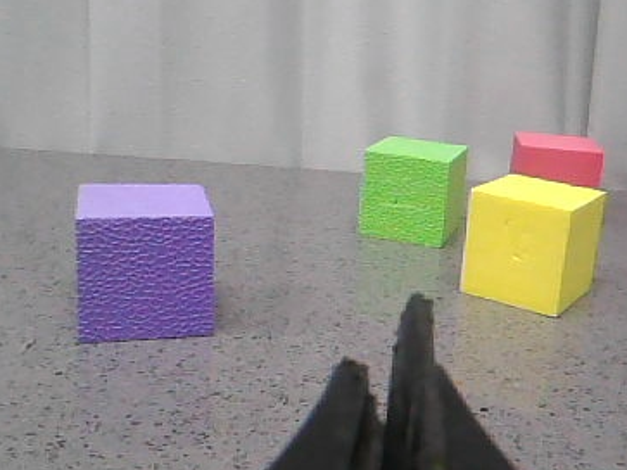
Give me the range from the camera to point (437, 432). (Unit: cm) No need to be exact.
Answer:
~9 centimetres
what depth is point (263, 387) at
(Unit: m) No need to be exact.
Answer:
~0.37 metres
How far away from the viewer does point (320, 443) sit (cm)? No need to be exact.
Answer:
~10 centimetres
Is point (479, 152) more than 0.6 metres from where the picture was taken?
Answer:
yep
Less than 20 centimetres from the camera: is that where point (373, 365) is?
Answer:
nope
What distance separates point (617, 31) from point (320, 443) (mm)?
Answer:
~689 millimetres
